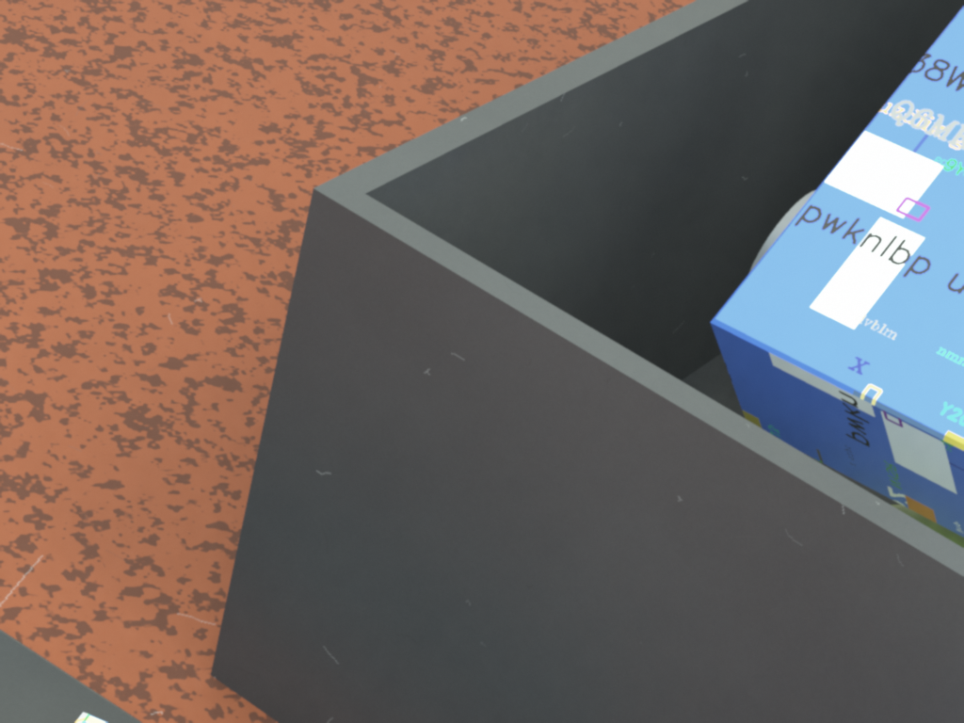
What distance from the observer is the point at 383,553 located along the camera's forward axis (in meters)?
0.522

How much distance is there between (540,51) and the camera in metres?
0.821

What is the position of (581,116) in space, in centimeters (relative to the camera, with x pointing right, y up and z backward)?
(2.0, 5.0, -56.0)

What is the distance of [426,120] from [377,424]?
10.78 inches

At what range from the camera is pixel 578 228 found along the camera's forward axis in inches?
23.12

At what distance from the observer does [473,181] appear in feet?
1.753

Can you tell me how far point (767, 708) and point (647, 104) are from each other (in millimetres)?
157

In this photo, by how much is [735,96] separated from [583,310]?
6.1 cm

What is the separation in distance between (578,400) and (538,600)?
4.4 cm

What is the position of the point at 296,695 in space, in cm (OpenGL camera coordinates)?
(-3.8, -6.7, -55.2)

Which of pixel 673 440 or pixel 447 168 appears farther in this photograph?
pixel 447 168

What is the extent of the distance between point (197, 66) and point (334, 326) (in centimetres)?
27.7

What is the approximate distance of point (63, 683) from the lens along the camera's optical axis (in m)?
0.542

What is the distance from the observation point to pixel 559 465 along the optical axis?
1.598ft

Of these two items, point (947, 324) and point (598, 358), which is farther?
point (947, 324)

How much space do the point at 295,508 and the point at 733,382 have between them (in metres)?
0.090

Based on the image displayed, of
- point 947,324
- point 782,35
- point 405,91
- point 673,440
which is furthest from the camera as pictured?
point 405,91

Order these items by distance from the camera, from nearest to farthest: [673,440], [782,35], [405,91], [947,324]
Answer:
[673,440], [947,324], [782,35], [405,91]

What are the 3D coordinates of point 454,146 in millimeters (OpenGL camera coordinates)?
(-5, 41, -522)

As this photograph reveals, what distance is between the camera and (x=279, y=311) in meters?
0.679

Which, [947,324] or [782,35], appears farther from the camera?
[782,35]

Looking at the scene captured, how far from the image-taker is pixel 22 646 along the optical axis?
0.548m

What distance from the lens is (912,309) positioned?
1.681 feet
